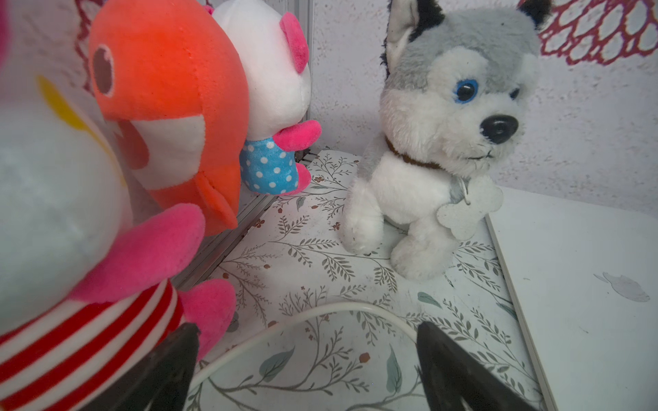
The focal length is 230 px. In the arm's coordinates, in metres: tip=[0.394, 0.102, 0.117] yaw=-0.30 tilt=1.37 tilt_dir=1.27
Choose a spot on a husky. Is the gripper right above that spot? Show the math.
Husky: at (445, 142)
Where the gripper would land: (310, 408)
Error right in the picture ~ 0.089 m
Error up in the picture ~ 0.101 m
Picture right, in the arm's axes = (cos(yaw), sin(yaw)) = (cos(-0.30), sin(-0.30)) = (0.955, -0.296)
Picture up, in the arm's axes = (-sin(yaw), cos(yaw)) = (0.296, 0.955)
Move = error right * picture right + error up * picture up = 0.089 * (0.955, -0.296) + 0.101 * (0.296, 0.955) = (0.115, 0.070) m
Target = tip + move = (0.394, 0.102) + (0.115, 0.070) = (0.509, 0.172) m
Length of the move = sqrt(0.115**2 + 0.070**2) = 0.135 m
Lined up (within 0.02 m)? 0.135 >= 0.02, so no
